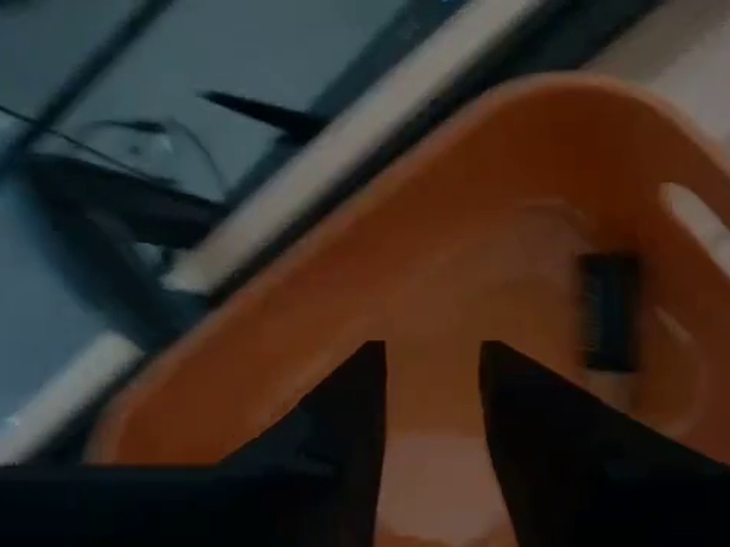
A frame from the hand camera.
i need the depth for the orange bin at (533, 198) -> 5.5 in
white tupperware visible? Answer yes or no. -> No
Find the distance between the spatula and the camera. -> No spatula in this image
